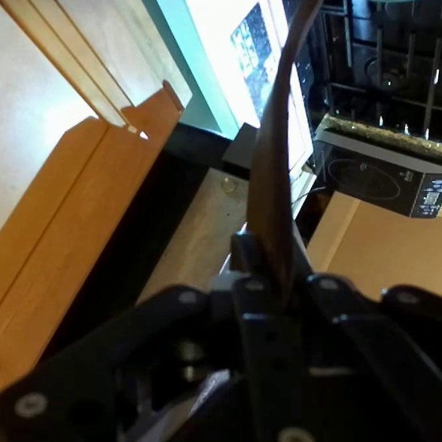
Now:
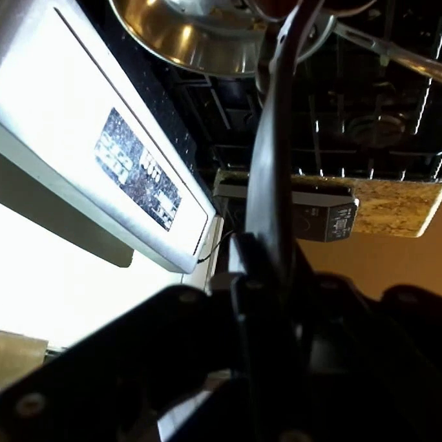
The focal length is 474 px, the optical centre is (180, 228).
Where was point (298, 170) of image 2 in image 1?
[403, 127]
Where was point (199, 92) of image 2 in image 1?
[332, 25]
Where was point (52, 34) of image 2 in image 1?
out of view
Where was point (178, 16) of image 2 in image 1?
out of view
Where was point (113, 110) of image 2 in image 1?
[257, 4]
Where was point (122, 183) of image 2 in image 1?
[245, 76]
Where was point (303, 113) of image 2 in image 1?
[426, 59]
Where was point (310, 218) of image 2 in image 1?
[402, 183]
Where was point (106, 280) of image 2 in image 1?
hidden
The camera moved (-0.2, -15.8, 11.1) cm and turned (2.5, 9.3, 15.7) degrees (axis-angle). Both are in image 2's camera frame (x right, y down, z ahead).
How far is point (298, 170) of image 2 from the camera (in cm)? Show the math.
Match in image 1: (403, 127)
Lens distortion: small
Corrected for the turn = (403, 127) rotated by (-2.5, -9.3, -15.7) degrees = (284, 110)
Parallax in y = 110 - 170 = -60 px
Pixels from centre = 110 - 228 = -118 px
Depth = (focal length * move down - pixels from centre * move ahead) / parallax = (474 * (-15.8) - (-118) * 11.1) / (-60) = (-7489.2 - (-1309.8)) / (-60) = -6179.4 / (-60) = 103.0 cm
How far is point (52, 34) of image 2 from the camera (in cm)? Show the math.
Match in image 1: out of view, so can't triangulate
Depth by eye ≈ 50.8 cm
